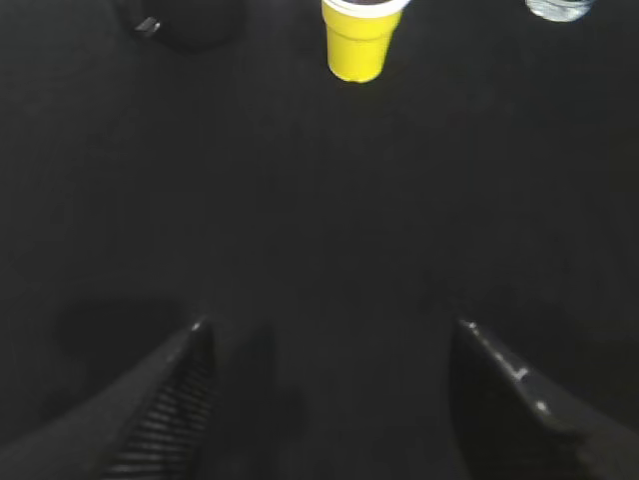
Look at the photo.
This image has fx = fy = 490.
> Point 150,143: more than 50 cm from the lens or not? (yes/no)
No
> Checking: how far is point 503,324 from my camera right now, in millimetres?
327 mm.
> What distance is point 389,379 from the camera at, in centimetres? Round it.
Its depth is about 31 cm.
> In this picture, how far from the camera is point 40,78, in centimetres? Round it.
Around 42 cm.
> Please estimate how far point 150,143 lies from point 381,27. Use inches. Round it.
My estimate is 8 in.
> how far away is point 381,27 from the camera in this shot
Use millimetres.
Looks like 373 mm.
